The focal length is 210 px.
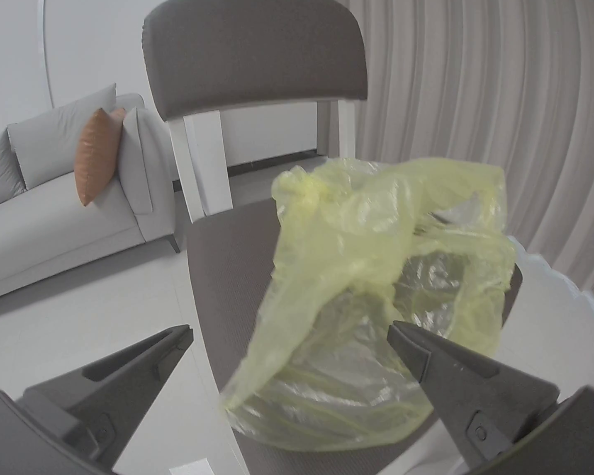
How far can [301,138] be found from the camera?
6.092 feet

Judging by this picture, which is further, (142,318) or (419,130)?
(419,130)

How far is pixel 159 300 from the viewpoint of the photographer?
2.286 feet

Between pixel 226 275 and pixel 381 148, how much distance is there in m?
1.525

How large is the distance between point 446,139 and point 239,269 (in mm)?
1353

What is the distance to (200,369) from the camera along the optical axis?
0.521 metres

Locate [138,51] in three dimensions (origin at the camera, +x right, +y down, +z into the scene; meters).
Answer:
(-0.941, -1.106, 0.796)

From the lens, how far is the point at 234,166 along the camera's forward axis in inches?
66.27

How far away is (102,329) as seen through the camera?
0.558 metres

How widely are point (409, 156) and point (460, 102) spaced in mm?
462

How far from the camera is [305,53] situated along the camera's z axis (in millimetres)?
286

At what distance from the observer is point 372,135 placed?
4.659ft

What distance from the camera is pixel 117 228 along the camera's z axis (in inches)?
26.09

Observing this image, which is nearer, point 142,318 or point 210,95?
point 210,95

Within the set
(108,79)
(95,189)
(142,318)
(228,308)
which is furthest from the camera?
(108,79)

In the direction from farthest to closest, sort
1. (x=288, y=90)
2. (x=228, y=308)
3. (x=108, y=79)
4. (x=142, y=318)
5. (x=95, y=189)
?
(x=108, y=79)
(x=142, y=318)
(x=95, y=189)
(x=288, y=90)
(x=228, y=308)

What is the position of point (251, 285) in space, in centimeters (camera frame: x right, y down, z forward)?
(-4.7, 5.1, 22.1)

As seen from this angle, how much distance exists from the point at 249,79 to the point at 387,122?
1.317 meters

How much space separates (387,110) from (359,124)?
0.241 m

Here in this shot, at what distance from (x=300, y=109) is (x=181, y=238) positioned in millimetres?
1454

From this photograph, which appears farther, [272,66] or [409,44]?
[409,44]

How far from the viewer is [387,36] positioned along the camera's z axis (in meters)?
0.978

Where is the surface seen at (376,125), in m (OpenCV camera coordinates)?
(0.574, -0.785, 1.364)
